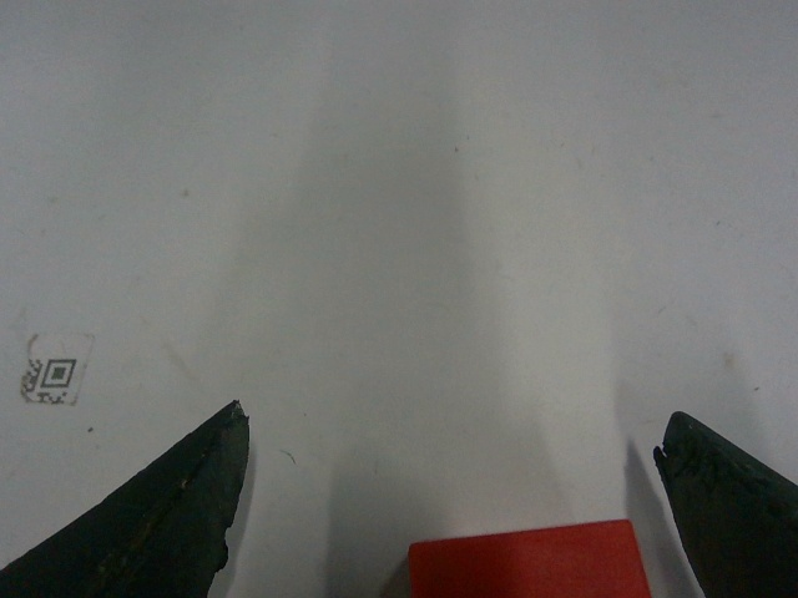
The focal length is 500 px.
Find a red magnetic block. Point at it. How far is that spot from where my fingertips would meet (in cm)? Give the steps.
Where the fingertips would meet: pixel (453, 424), depth ≈ 10.1 cm
Red magnetic block: pixel (524, 561), depth ≈ 8.1 cm
Forward = object depth − fingertip depth = 8.1 − 10.1 = -2.0 cm
Right of the fingertips ≈ 1.0 cm
Down from the fingertips ≈ 1.8 cm
Straight-line distance = √(forward² + right² + down²) = √((-2.0)² + 1.0² + 1.8²) = 2.9 cm
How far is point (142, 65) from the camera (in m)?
0.184
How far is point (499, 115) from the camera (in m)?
0.165
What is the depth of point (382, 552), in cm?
10.8
